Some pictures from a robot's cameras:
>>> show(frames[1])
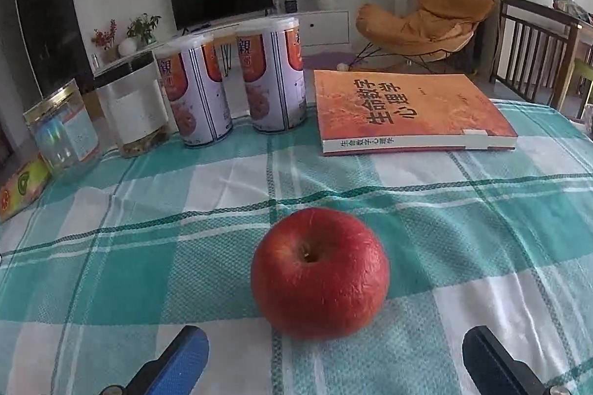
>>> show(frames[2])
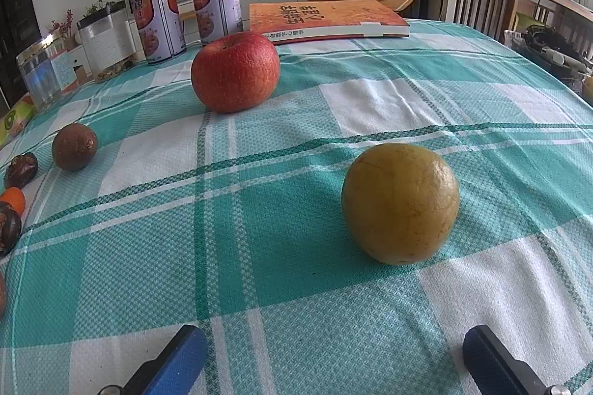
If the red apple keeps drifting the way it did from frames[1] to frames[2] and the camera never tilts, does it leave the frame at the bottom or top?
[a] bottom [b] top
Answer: b
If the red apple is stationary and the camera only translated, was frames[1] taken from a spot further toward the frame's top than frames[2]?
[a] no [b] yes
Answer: b
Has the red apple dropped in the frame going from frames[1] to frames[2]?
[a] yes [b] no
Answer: b
